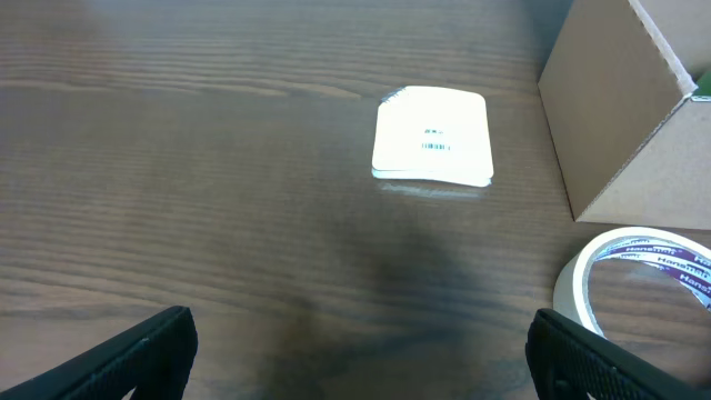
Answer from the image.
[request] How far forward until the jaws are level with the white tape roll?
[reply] To be level with the white tape roll, the gripper must still advance 9.1 centimeters.
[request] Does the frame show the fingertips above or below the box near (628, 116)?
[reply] The fingertips appear below the box near (628, 116) in the frame.
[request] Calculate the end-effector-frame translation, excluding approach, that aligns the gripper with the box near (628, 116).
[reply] For a straight-on approach to the box, shift the end effector 13.4 centimeters to the right and 3.2 centimeters up.
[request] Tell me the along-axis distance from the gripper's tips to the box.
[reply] The remaining forward travel before the fingers are even with the box is 10.6 centimeters.
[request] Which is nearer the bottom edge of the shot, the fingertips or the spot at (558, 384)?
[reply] The spot at (558, 384) is nearer the bottom of the shot than the fingertips.
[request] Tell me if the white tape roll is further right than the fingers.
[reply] Yes
